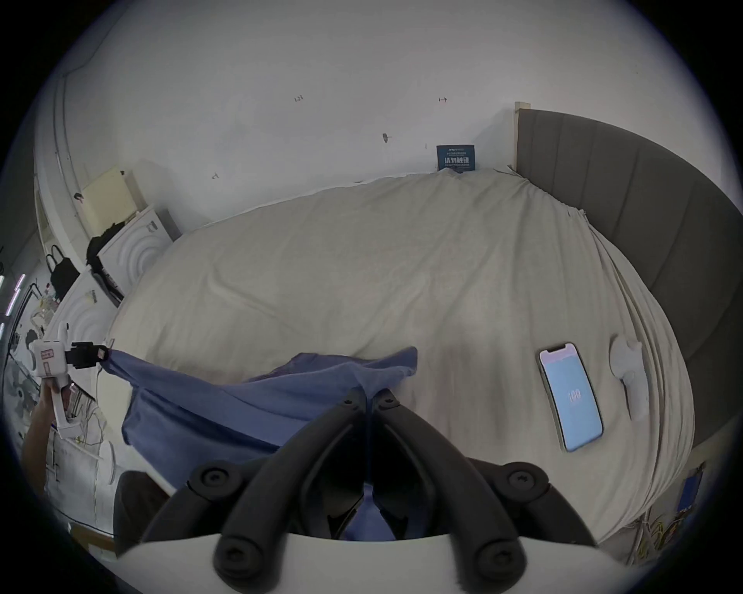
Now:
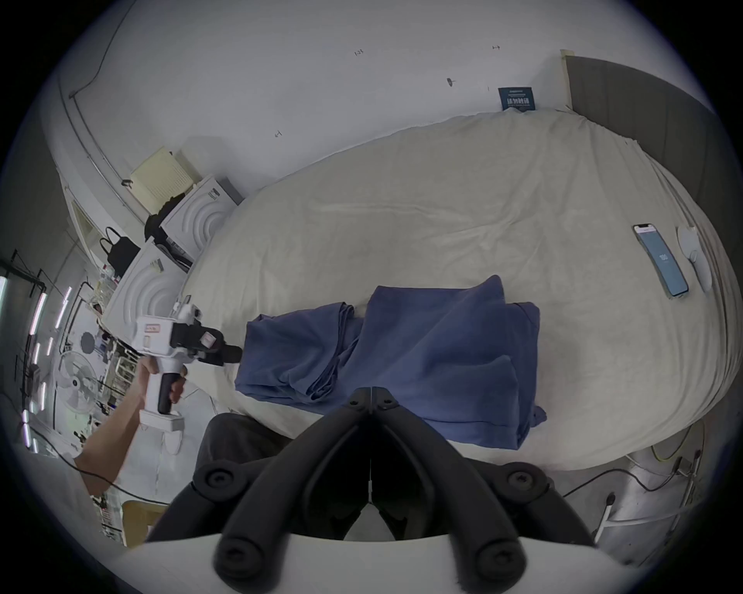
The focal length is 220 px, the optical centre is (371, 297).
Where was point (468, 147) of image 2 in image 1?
[369, 226]
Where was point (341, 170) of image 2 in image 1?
[251, 235]
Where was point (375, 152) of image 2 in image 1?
[287, 216]
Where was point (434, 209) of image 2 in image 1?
[294, 318]
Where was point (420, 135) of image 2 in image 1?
[335, 201]
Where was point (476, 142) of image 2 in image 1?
[381, 218]
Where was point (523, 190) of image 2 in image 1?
[398, 299]
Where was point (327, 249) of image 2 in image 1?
[203, 342]
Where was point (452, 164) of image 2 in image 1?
[340, 252]
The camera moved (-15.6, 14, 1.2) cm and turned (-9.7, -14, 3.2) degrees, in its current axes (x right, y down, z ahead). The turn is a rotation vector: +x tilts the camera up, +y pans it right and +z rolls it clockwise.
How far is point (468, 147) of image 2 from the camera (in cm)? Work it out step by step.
In image 1: (369, 226)
Lens distortion: too large to triangulate
Depth by eye: about 47.0 cm
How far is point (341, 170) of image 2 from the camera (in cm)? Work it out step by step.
In image 1: (251, 235)
Lens distortion: too large to triangulate
Depth by eye: about 70.9 cm
